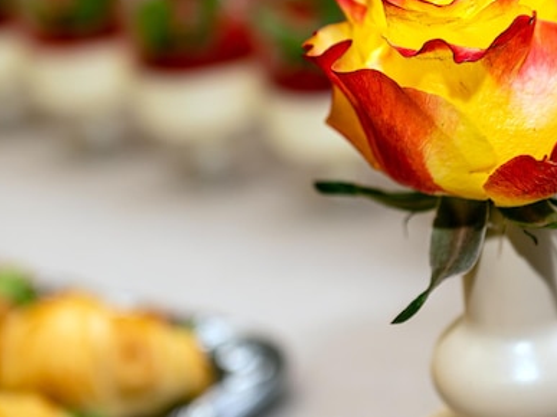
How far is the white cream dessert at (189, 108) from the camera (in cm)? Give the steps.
Edge pixels: (134, 109), (258, 97)
Real size ≈ 4.8 cm
Apparent size = √((258 - 134)² + (109 - 97)²) = 125 px
Focal length ≈ 2130 px
Depth = focal length · real size / apparent size = 2130 · 4.8 / 125 = 81.8 cm
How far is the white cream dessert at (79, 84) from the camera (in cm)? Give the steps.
Edge pixels: (27, 79), (130, 79)
Real size ≈ 4.3 cm
Apparent size = 130 - 27 = 103 px
Depth = focal length · real size / apparent size = 2130 · 4.3 / 103 = 88.9 cm
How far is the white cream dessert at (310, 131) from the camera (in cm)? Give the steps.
Edge pixels: (268, 91), (360, 158)
Real size ≈ 4.0 cm
Apparent size = √((360 - 268)² + (158 - 91)²) = 114 px
Depth = focal length · real size / apparent size = 2130 · 4.0 / 114 = 74.7 cm
